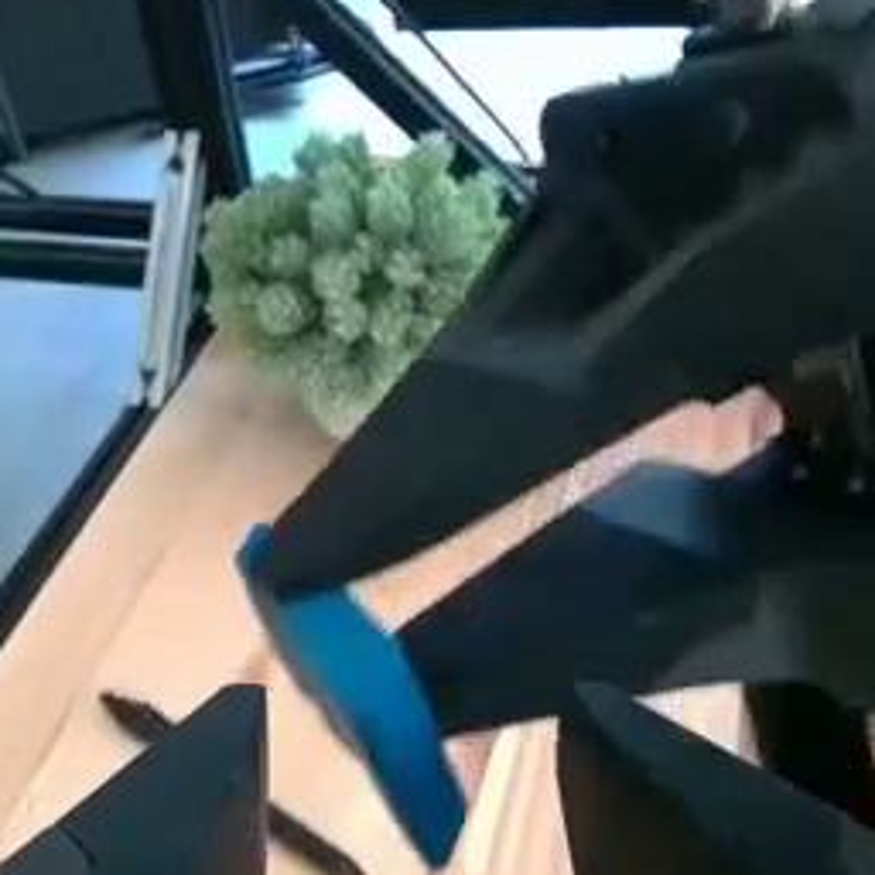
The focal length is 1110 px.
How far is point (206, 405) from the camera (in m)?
0.619
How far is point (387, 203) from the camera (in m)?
0.476
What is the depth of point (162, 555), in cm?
53.8
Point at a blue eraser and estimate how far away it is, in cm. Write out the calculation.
Pixel: (343, 657)
Edge pixels: (327, 713), (404, 658)
Span in pixels = √((404 − 327)² + (713 − 658)²) = 95 px
True span ≈ 1.0 cm
Depth = focal length × true span ÷ span in pixels = 1110 × 1.0 ÷ 95 = 11.7 cm
